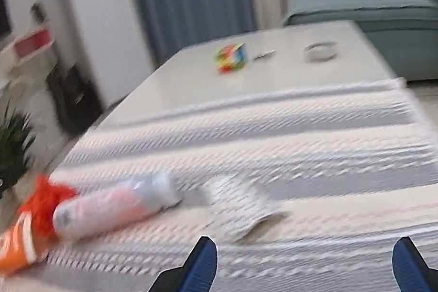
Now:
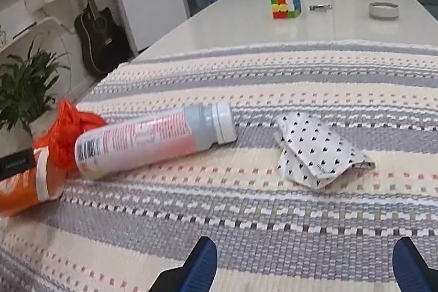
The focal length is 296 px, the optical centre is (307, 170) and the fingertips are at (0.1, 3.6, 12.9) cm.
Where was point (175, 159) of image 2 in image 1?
[133, 222]
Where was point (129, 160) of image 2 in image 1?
[96, 226]
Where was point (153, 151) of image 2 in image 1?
[114, 218]
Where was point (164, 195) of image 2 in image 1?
[126, 253]
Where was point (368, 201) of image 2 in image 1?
[278, 246]
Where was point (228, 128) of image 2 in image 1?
[170, 194]
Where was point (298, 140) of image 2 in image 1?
[220, 201]
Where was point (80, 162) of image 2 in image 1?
[58, 230]
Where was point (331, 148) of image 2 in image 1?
[248, 204]
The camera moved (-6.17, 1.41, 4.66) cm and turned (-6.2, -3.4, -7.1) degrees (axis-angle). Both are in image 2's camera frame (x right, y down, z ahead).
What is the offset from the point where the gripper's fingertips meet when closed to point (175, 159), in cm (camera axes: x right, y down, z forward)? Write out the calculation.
In image 1: (133, 222)
Lens distortion: too large to triangulate
Depth ≈ 27.1 cm
Right of the camera ≈ -13.1 cm
Down from the camera ≈ -1.0 cm
Offset = (right, down, depth) - fingertips = (-13.1, -1.0, 27.1) - (0.1, 3.6, 12.9) = (-13.2, -4.6, 14.2) cm
Between the fingers? no
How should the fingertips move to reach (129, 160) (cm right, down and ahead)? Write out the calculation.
In image 1: (96, 226)
Lens distortion: too large to triangulate
Depth ≈ 24.1 cm
Right of the camera ≈ -16.7 cm
Down from the camera ≈ -0.9 cm
Offset = (right, down, depth) - fingertips = (-16.7, -0.9, 24.1) - (0.1, 3.6, 12.9) = (-16.8, -4.5, 11.2) cm
Between the fingers? no
